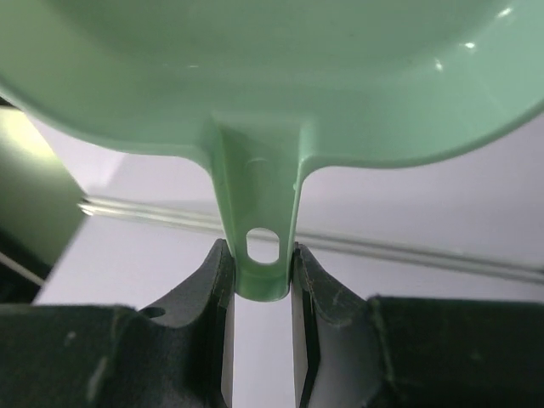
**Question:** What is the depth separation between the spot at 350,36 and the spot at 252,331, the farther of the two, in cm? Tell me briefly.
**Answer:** 50.1 centimeters more distance.

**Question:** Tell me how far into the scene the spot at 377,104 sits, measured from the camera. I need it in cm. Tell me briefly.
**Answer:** The depth is 9.7 centimeters.

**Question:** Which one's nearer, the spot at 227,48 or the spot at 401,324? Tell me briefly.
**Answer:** The spot at 401,324 sits closer.

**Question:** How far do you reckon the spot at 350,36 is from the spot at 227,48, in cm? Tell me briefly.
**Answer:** They're about 3.6 centimeters apart.

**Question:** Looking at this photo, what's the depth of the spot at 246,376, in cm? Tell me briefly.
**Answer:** Roughly 55.6 centimeters.

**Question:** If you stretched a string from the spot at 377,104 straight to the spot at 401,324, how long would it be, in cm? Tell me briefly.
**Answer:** 7.7 centimeters

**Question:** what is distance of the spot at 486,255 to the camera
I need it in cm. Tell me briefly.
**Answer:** The depth is 63.1 centimeters.

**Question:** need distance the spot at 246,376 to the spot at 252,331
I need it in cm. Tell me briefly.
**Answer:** Around 7.3 centimeters, point to point.

